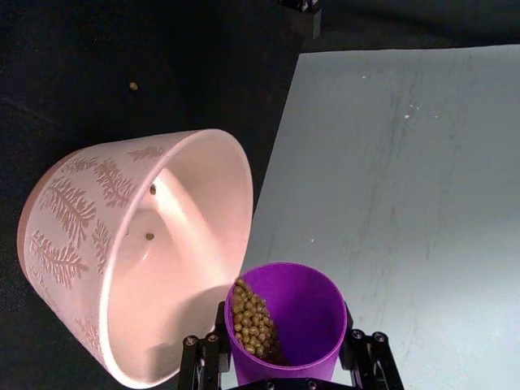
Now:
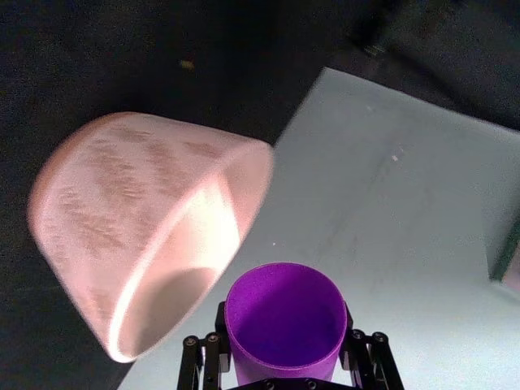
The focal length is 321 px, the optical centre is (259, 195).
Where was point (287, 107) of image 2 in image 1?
[270, 101]
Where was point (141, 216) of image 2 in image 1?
[94, 234]
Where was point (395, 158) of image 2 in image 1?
[406, 115]
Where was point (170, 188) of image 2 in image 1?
[114, 199]
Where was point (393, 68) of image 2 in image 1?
[373, 29]
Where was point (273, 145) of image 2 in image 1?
[269, 146]
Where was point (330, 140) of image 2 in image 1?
[335, 121]
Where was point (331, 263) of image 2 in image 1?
[376, 242]
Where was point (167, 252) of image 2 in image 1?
[177, 272]
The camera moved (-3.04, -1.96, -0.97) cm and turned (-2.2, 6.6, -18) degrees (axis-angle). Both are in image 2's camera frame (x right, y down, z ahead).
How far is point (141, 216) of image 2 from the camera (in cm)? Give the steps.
Same point in image 1: (94, 234)
Lens distortion: small
Without the rotation = (94, 234) rotated by (2.2, -6.6, 18) degrees = (42, 162)
Shift in x = 42 - 141 = -99 px
Pixels from centre = 42 - 259 = -217 px
Depth = (focal length × move right - pixels from centre × move ahead) / shift = (321 × (-3.04) - (-217) × (-0.97)) / (-99) = (-975.84 - 210.49) / (-99) = -1186.33 / (-99) = 12.0 cm
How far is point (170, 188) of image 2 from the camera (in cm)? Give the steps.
Same point in image 1: (114, 199)
Lens distortion: small
Without the rotation = (114, 199) rotated by (2.2, -6.6, 18) degrees = (75, 133)
Shift in x = 75 - 170 = -95 px
Pixels from centre = 75 - 259 = -184 px
Depth = (focal length × move right - pixels from centre × move ahead) / shift = (321 × (-3.04) - (-184) × (-0.97)) / (-95) = (-975.84 - 178.48) / (-95) = -1154.32 / (-95) = 12.2 cm
